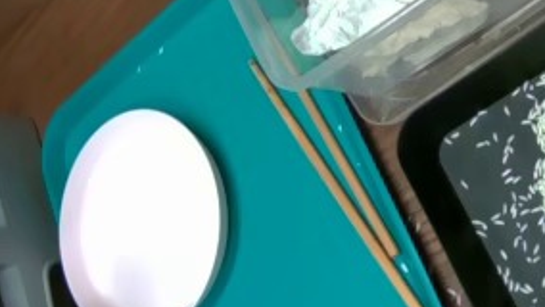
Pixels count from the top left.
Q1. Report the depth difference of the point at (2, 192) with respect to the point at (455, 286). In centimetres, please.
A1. ~21.2 cm

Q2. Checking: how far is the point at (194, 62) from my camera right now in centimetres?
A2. ~52.9 cm

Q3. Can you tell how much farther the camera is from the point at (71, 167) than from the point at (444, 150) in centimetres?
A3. ~22.1 cm

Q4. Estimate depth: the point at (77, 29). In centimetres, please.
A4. ~63.1 cm

